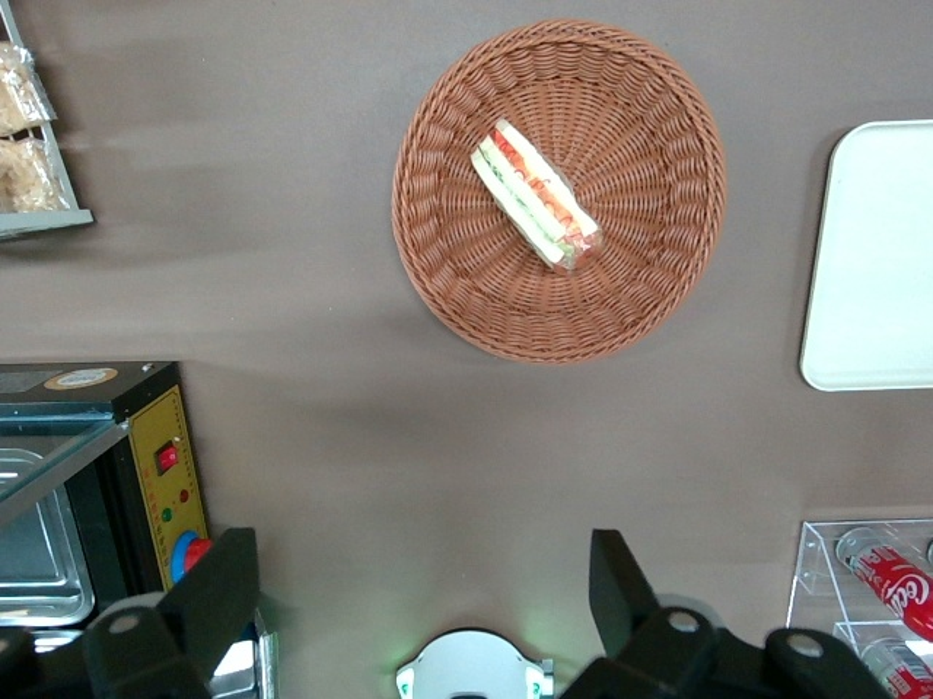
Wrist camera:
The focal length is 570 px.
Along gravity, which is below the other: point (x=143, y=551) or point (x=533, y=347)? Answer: point (x=533, y=347)
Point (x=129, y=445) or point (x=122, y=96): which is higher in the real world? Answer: point (x=129, y=445)
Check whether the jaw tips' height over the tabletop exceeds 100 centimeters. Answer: no
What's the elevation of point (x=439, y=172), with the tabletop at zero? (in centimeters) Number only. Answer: 1.6
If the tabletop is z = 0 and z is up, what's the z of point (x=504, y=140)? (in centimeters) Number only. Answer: 4.7
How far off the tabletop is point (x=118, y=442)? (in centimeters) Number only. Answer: 12.7
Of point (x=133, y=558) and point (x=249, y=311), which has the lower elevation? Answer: point (x=249, y=311)
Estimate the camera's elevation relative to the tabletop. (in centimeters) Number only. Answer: 57.1
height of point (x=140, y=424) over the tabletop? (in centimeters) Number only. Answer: 9.2
